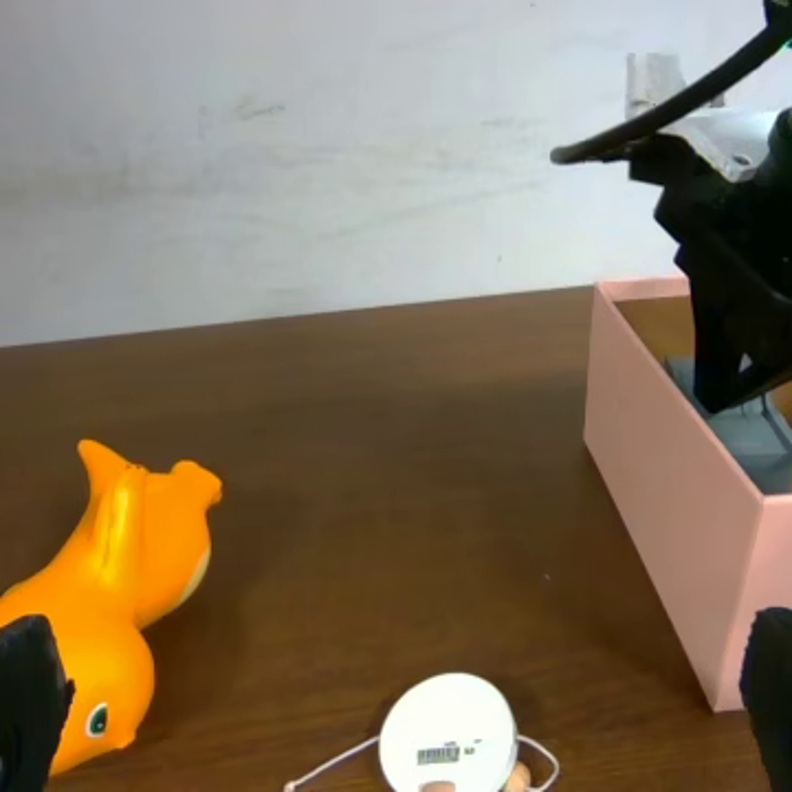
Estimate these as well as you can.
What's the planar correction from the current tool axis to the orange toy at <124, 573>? Left by 112 millimetres and down by 111 millimetres
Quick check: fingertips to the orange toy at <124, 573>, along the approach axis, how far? 148 millimetres
